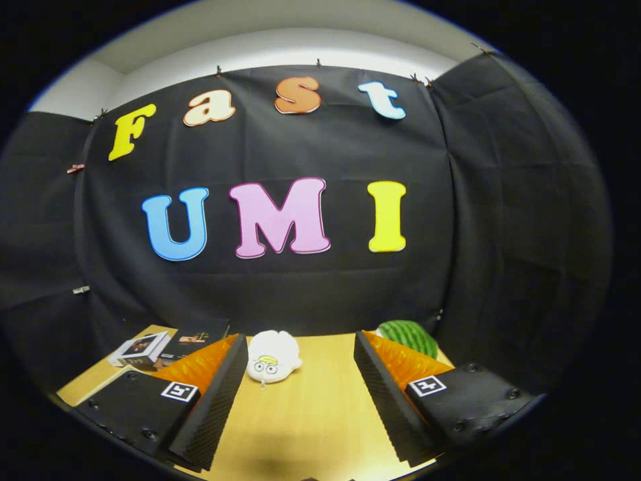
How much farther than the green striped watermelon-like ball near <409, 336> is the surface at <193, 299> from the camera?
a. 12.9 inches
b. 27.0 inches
a.

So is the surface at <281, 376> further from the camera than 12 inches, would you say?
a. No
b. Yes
b.

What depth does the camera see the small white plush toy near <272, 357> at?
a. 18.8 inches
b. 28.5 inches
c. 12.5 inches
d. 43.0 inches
a.

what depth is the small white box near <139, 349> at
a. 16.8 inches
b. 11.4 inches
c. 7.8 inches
a.

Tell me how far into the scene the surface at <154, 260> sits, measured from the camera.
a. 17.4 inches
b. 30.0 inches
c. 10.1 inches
b.

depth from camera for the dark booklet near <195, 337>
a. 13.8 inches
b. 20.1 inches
b.

